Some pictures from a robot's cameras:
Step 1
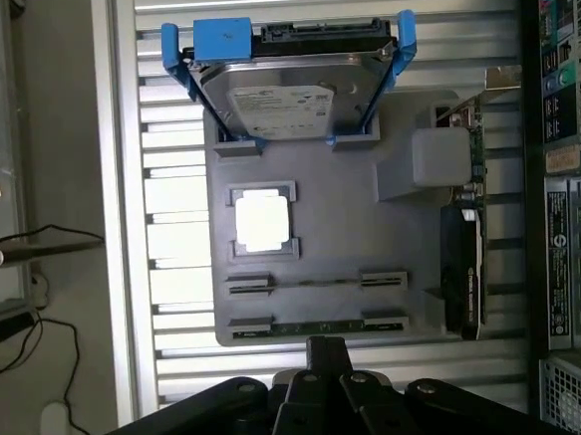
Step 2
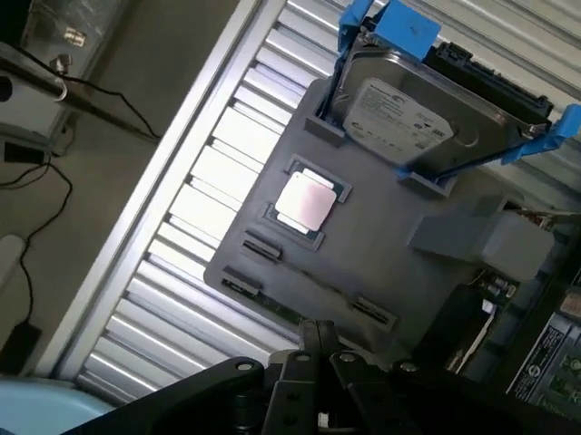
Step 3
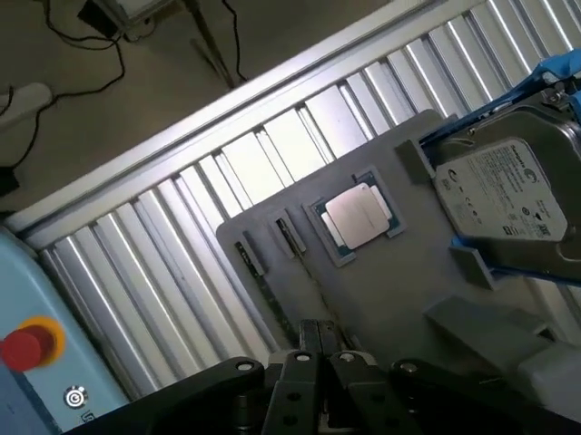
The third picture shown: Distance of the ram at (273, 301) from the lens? around 29.0cm
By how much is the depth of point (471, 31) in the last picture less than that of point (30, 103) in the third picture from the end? 93.6cm
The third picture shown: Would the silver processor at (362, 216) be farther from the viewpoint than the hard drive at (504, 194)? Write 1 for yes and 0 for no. 1
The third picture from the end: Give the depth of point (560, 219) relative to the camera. around 31.5cm
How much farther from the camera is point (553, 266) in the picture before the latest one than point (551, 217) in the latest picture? 13.6cm
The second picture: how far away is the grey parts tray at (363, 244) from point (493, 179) around 13.0cm
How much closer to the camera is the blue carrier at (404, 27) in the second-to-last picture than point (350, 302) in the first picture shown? 16.9cm
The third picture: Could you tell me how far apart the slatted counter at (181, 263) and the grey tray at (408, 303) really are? around 19.0cm
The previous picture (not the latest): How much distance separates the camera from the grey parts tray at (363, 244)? around 31.1cm
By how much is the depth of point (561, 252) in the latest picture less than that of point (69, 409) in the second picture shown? 10.0cm
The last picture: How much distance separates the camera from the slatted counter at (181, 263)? around 30.0cm
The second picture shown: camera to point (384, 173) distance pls around 31.1cm
